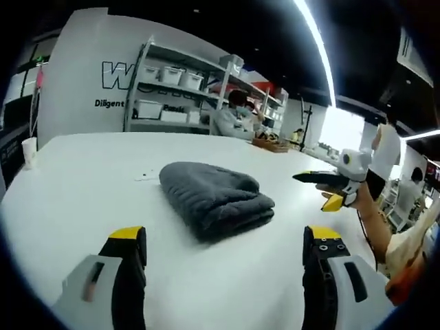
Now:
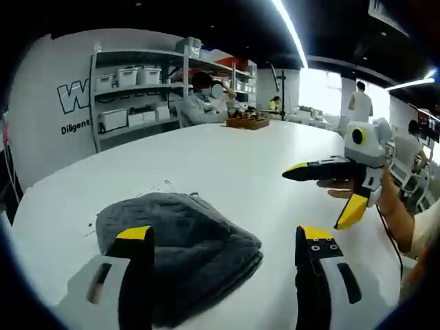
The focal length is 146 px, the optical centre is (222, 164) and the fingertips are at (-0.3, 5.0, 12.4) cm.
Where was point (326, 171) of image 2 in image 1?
[322, 178]
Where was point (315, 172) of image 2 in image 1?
[315, 178]
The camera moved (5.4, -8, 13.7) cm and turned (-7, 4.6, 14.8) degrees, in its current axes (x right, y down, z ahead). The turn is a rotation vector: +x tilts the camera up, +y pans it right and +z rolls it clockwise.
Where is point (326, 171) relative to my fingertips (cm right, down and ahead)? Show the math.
Same point in image 1: (322, 178)
Lens distortion: too large to triangulate
Depth by eye ≈ 19.2 cm
Right of the camera ≈ 16.8 cm
Down from the camera ≈ 1.1 cm
Offset = (right, down, depth) - fingertips = (16.8, 1.1, 19.2) - (-0.3, 5.0, 12.4) = (17.1, -3.9, 6.8) cm
Between the fingers? no
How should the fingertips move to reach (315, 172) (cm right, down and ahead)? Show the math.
Same point in image 1: (315, 178)
Lens distortion: too large to triangulate
Depth by eye ≈ 20.5 cm
Right of the camera ≈ 15.3 cm
Down from the camera ≈ 1.3 cm
Offset = (right, down, depth) - fingertips = (15.3, 1.3, 20.5) - (-0.3, 5.0, 12.4) = (15.6, -3.7, 8.1) cm
Between the fingers? no
